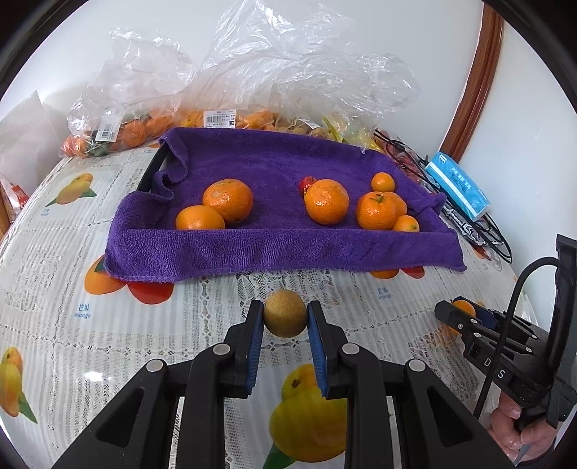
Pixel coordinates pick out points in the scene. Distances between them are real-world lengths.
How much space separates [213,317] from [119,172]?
0.760 ft

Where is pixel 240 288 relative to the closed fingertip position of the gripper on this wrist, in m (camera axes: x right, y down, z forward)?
(-0.032, -0.008, 0.024)

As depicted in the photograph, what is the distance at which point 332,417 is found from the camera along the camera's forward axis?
104mm

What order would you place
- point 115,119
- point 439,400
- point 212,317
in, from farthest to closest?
point 115,119 > point 212,317 > point 439,400

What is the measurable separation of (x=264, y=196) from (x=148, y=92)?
0.21m

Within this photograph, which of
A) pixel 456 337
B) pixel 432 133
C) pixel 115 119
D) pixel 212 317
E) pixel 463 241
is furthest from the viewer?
pixel 432 133

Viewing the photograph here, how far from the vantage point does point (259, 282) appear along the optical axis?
161 millimetres

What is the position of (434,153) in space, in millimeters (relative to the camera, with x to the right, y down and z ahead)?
(484, -315, 548)

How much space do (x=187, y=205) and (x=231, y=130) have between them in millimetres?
142

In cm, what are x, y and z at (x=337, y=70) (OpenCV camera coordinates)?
(7.0, -24.1, 21.8)

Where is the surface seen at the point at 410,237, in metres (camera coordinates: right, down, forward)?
(0.116, -0.012, 0.183)

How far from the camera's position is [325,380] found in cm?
6.6

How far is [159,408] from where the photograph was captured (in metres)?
0.05

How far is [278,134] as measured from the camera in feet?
0.93

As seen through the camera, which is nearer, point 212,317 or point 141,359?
point 141,359

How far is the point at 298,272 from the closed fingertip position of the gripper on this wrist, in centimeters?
4.8

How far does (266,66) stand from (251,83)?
0.122 ft

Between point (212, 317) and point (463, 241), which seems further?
point (463, 241)

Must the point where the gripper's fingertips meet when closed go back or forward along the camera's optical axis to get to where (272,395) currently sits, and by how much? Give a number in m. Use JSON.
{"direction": "back", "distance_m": 0.021}

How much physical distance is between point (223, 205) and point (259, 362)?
115 millimetres

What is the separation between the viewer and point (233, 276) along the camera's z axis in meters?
0.16

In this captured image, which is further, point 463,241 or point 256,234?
point 463,241

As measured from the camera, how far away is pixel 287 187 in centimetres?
24.6

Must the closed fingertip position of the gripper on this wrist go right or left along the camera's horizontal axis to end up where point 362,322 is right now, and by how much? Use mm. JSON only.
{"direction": "right", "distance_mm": 59}

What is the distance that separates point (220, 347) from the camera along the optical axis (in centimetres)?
7.4

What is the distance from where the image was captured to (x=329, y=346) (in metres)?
0.08

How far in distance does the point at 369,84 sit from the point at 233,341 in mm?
277
